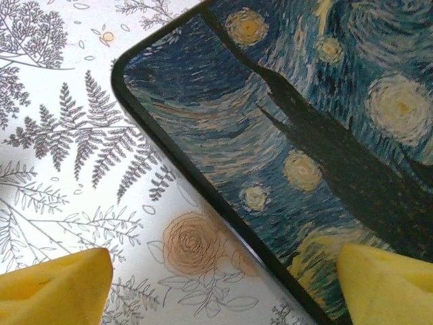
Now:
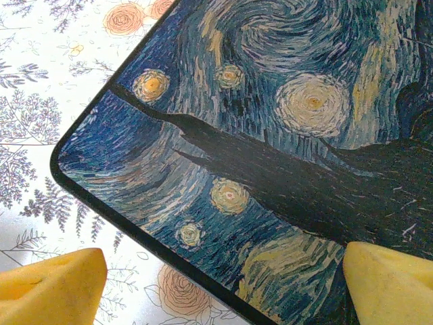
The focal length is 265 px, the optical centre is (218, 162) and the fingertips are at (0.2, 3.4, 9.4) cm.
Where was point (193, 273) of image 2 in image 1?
[249, 238]
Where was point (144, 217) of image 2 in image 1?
[210, 165]
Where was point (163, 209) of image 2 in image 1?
[232, 163]
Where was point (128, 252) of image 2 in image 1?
[133, 203]
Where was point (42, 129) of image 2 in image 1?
[41, 48]
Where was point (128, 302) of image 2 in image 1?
[128, 255]
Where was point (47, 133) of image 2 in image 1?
[47, 54]
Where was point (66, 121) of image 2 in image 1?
[73, 45]
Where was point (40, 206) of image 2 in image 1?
[31, 137]
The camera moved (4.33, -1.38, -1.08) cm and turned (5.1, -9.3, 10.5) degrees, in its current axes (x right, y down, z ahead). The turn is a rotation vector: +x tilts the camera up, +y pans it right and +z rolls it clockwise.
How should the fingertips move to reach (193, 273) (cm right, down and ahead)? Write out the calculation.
Same point in image 1: (249, 238)
Lens distortion: small
Corrected for the turn = (249, 238) rotated by (-5.1, 9.3, -10.5) degrees = (312, 256)
Parallax in x = 312 - 193 = 119 px
Pixels from centre = 312 - 218 = 94 px
Depth = (focal length * move right - pixels from centre * move ahead) / parallax = (265 * 4.33 - 94 * (-1.08)) / 119 = (1147.45 - (-101.52)) / 119 = 1248.97 / 119 = 10.5 cm
Right of the camera = (x - centre x) * depth / focal length = (193 - 218) * 10.5 / 265 = -1.0 cm
Down from the camera = (y - centre y) * depth / focal length = (273 - 162) * 10.5 / 265 = 4.4 cm
From the fingertips = (right, down, depth) - fingertips = (-1.0, 4.4, 10.5) - (0.2, 3.4, 9.4) = (-1.2, 1.0, 1.1) cm
Between the fingers? maybe
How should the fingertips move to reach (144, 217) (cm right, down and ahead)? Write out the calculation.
Same point in image 1: (210, 165)
Lens distortion: small
Corrected for the turn = (210, 165) rotated by (-5.1, 9.3, -10.5) degrees = (256, 186)
Parallax in x = 256 - 144 = 112 px
Pixels from centre = 256 - 218 = 38 px
Depth = (focal length * move right - pixels from centre * move ahead) / parallax = (265 * 4.33 - 38 * (-1.08)) / 112 = (1147.45 - (-41.04)) / 112 = 1188.49 / 112 = 10.6 cm
Right of the camera = (x - centre x) * depth / focal length = (144 - 218) * 10.6 / 265 = -3.0 cm
Down from the camera = (y - centre y) * depth / focal length = (217 - 162) * 10.6 / 265 = 2.2 cm
From the fingertips = (right, down, depth) - fingertips = (-3.0, 2.2, 10.6) - (0.2, 3.4, 9.4) = (-3.2, -1.2, 1.2) cm
Between the fingers? no
